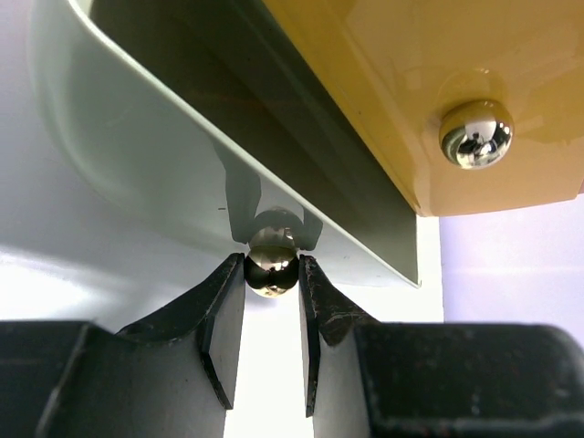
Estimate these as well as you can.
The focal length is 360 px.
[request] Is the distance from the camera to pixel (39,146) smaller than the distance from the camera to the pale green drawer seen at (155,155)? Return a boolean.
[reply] false
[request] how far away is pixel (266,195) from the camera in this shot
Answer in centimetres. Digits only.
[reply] 11.2
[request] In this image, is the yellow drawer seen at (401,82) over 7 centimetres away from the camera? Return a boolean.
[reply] true
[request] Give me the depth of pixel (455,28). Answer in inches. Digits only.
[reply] 3.5
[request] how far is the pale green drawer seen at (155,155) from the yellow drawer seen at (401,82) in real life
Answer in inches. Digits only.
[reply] 3.0
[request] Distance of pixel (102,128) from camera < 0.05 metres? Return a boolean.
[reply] false
